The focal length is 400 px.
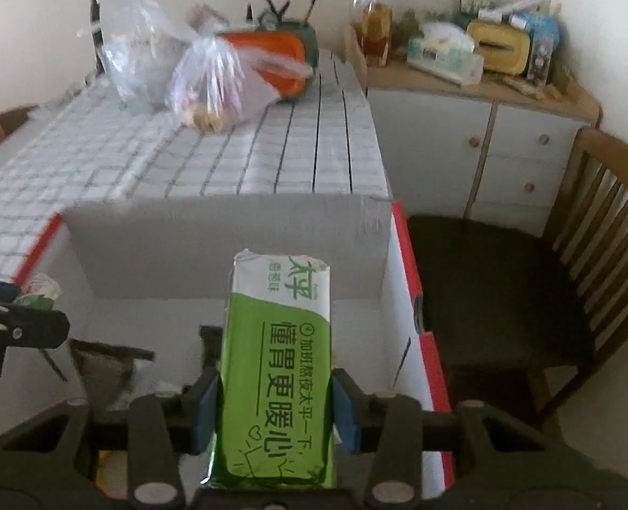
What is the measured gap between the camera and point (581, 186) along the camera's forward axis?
0.82 m

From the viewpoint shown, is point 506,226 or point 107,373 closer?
point 107,373

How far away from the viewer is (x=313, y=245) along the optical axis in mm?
315

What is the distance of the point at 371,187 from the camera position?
0.50 meters

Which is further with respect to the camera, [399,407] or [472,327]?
[472,327]

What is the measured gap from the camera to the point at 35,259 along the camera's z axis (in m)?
0.25

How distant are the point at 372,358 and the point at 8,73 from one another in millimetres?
1390

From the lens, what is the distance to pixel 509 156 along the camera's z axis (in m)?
0.84

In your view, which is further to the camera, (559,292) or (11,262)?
(559,292)

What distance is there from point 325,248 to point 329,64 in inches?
28.47

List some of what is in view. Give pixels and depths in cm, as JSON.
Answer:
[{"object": "long green biscuit pack", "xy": [277, 358], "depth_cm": 13.2}, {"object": "wooden chair", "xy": [609, 251], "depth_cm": 73.1}, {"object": "cluttered cabinet", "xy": [473, 94], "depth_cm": 75.7}]

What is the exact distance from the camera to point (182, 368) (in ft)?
0.98

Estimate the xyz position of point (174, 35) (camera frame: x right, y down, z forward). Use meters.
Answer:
(-0.211, -0.354, 0.544)

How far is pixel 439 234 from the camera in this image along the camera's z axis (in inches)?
36.26

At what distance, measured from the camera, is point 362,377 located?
299 mm

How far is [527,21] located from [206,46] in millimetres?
787

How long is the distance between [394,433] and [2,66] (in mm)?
1483

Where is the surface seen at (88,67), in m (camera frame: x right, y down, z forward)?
(-0.654, -0.577, 0.972)
